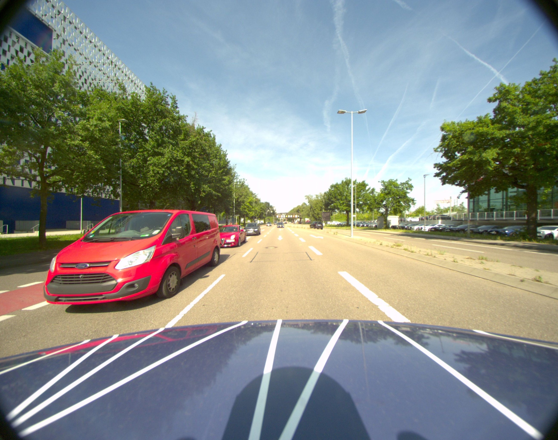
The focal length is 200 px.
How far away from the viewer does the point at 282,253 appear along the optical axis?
10.4 meters

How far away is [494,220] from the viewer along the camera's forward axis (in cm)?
3443

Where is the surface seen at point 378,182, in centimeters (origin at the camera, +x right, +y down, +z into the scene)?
(1748, -710, 3474)

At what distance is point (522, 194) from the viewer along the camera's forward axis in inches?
689

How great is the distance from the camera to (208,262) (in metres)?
6.43

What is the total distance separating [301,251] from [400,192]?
2744 cm

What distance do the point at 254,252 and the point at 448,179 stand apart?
17.4 meters

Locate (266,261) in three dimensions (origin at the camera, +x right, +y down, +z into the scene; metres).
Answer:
(-0.58, 1.67, 8.36)

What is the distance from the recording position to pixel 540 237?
1473 cm

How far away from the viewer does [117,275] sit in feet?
11.0

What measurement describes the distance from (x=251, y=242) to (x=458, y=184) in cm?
1924

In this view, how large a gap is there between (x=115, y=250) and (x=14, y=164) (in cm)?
1617

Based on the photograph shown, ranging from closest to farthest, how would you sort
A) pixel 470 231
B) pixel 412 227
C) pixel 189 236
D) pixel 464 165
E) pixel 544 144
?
pixel 189 236
pixel 544 144
pixel 464 165
pixel 470 231
pixel 412 227

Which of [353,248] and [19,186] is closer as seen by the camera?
[353,248]

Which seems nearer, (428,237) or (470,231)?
(428,237)

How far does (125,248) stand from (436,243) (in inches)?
743

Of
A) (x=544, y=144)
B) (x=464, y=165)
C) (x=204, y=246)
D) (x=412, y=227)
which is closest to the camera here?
(x=204, y=246)

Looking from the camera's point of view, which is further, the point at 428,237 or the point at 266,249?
the point at 428,237

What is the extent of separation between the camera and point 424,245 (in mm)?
13399

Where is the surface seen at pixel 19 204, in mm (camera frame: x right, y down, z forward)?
(-27968, -1878, 21070)

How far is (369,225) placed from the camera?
48.8 metres

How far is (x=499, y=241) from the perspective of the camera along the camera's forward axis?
51.5 feet

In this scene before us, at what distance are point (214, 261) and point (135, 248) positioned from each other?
3.27 meters
